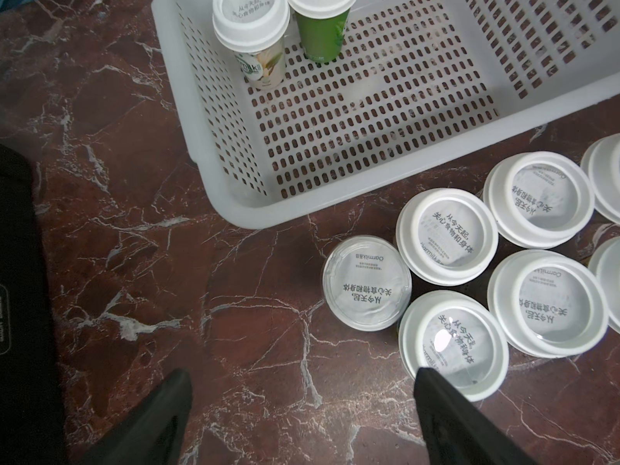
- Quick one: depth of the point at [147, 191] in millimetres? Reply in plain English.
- 295 millimetres.
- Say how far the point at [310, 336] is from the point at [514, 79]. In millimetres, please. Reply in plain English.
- Around 333 millimetres.
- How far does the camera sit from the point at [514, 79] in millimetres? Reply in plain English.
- Roughly 285 millimetres.
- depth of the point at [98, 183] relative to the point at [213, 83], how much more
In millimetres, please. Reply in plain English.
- Something like 56 millimetres.
